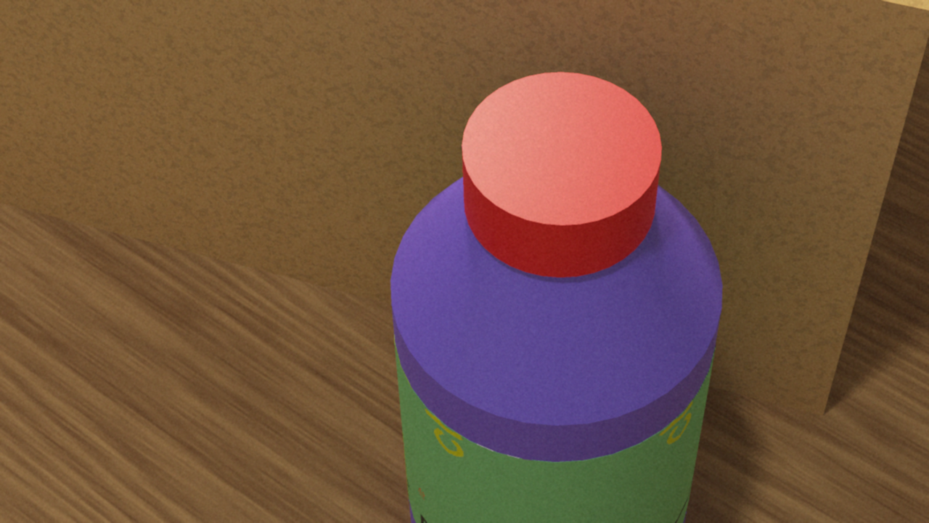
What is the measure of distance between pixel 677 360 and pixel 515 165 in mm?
44

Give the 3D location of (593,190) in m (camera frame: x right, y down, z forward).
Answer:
(0.019, -0.010, 0.260)

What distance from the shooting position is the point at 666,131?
316 millimetres

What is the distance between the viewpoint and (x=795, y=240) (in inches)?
12.93

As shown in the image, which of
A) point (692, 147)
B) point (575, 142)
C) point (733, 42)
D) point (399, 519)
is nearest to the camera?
point (575, 142)

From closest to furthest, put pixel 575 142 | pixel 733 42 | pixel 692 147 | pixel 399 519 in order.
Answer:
pixel 575 142, pixel 733 42, pixel 692 147, pixel 399 519

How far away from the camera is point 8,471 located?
0.366 m

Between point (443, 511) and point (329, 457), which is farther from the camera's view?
point (329, 457)

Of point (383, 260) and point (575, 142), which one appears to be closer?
point (575, 142)

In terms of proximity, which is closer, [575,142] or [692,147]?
[575,142]

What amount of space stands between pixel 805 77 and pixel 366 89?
85 millimetres

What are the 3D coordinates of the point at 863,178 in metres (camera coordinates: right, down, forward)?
(0.070, -0.015, 0.309)

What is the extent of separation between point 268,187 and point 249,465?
58 mm

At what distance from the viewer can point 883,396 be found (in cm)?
37.3

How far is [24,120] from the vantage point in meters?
0.378

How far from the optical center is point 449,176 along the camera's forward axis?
346 millimetres

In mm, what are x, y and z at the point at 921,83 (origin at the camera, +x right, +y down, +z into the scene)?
(110, -43, 425)

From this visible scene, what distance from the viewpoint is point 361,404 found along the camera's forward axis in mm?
374

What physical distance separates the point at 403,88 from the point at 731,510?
0.358ft

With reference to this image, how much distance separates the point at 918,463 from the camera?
36.3cm

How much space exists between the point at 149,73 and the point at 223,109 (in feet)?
0.054

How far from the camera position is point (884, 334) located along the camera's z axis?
382mm

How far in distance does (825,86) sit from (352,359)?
13.1 cm
